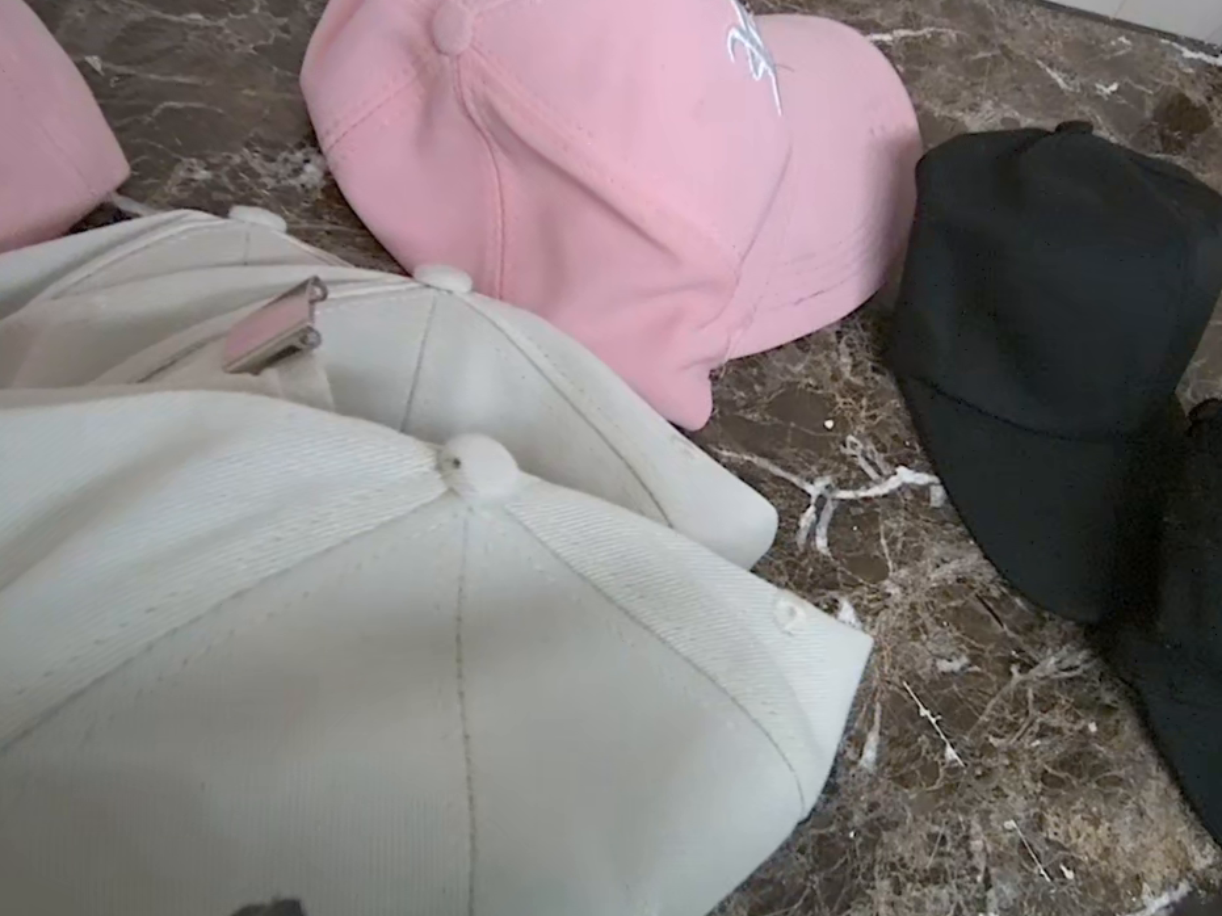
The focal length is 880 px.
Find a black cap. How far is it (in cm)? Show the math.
Location: (1074, 247)
Edges: (984, 551), (1095, 135)
Apparent span = sqrt((1095 - 984)^2 + (551 - 135)^2) = 431 px
Physical span: about 17.6 cm
Distance from the camera = focal length * physical span / apparent span = 880 * 17.6 / 431 = 35.9 cm
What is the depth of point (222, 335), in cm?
18.4
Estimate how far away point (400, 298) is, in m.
0.211
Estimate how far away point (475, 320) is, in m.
0.217
